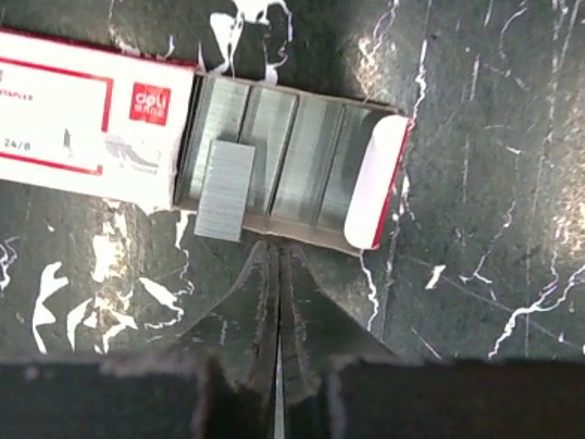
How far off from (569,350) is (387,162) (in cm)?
8.7

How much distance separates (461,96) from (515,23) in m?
0.024

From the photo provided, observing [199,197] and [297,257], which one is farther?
[199,197]

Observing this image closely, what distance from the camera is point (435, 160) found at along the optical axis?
166 millimetres

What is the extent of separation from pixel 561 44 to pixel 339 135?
2.57 inches

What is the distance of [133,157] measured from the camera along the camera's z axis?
15.6 centimetres

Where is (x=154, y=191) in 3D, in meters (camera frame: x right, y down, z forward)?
(-0.038, -0.008, 0.163)

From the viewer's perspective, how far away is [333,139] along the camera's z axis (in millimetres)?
161

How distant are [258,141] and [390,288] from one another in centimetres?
6.0

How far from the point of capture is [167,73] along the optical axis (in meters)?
0.150

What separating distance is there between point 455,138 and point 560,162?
0.031 meters

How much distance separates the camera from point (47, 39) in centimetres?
15.6

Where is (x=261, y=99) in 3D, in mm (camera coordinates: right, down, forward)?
(-8, -33, 159)

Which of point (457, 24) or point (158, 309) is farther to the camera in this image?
point (158, 309)

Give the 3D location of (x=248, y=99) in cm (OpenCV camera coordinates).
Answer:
(-1.2, -3.3, 16.0)

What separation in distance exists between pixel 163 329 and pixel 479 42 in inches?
4.94

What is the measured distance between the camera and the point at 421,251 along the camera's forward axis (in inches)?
6.87

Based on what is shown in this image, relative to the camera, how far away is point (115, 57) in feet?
0.493

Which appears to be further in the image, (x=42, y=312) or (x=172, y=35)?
(x=42, y=312)

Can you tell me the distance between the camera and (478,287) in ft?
0.584

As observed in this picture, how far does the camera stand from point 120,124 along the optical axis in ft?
0.504
